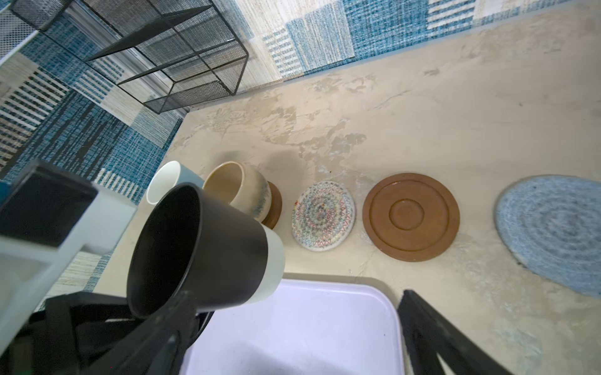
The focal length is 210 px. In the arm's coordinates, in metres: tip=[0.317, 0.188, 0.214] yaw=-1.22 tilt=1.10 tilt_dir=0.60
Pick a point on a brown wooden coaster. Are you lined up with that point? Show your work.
Brown wooden coaster: pixel (410, 206)
Where the gripper would land if lowered straight down: (374, 324)
Error right in the image ~ 0.069 m
Error up in the image ~ 0.122 m
Image right, in the arm's axes = (cos(yaw), sin(yaw)) = (cos(-1.22), sin(-1.22)) = (0.344, -0.939)
Image up, in the arm's axes = (-sin(yaw), cos(yaw)) = (0.939, 0.344)
Move = error right * image right + error up * image up = 0.069 * (0.344, -0.939) + 0.122 * (0.939, 0.344) = (0.138, -0.023) m
Goal = tip + move = (0.317, 0.188) + (0.138, -0.023) = (0.455, 0.165) m
Length of the move = sqrt(0.138**2 + (-0.023)**2) = 0.140 m
Lined up (within 0.02 m)? 0.140 >= 0.02, so no
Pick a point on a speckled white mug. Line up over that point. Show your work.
Speckled white mug: pixel (226, 186)
Where the gripper would land if lowered straight down: (374, 324)
Error right in the image ~ -0.200 m
Error up in the image ~ 0.189 m
Image right, in the arm's axes = (cos(yaw), sin(yaw)) = (cos(-1.22), sin(-1.22)) = (0.344, -0.939)
Image up, in the arm's axes = (-sin(yaw), cos(yaw)) = (0.939, 0.344)
Move = error right * image right + error up * image up = -0.200 * (0.344, -0.939) + 0.189 * (0.939, 0.344) = (0.109, 0.253) m
Goal = tip + move = (0.317, 0.188) + (0.109, 0.253) = (0.426, 0.441) m
Length of the move = sqrt(0.109**2 + 0.253**2) = 0.275 m
Already lined up (within 0.02 m)? 0.275 >= 0.02, so no
